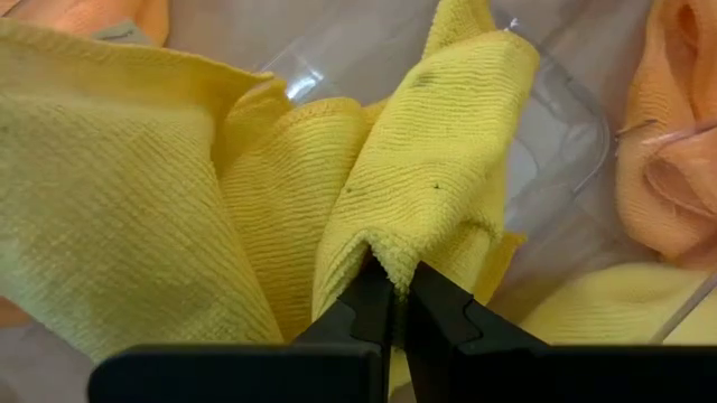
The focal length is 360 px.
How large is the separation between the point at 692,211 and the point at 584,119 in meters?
0.058

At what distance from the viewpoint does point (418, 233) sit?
0.092 metres

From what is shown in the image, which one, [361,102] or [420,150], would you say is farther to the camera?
[361,102]

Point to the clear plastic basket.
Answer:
[560, 123]

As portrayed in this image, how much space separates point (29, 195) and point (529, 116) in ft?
0.610

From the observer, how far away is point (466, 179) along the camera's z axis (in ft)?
0.341

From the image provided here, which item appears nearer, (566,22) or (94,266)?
(94,266)

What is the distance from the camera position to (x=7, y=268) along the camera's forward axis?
0.086 metres

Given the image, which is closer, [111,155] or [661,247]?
[111,155]

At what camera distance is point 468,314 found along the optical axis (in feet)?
0.223

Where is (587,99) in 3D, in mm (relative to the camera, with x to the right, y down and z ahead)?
(109, -51, 174)

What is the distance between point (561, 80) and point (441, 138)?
0.337 ft

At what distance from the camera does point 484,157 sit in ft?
0.355

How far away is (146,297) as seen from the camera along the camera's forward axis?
0.095 metres

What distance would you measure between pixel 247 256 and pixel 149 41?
0.123m

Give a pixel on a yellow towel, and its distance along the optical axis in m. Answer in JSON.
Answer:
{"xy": [426, 179], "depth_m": 0.103}

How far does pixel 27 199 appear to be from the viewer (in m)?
0.085

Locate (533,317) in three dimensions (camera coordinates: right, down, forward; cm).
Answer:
(6.6, 4.3, 13.8)

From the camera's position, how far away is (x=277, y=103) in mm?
148
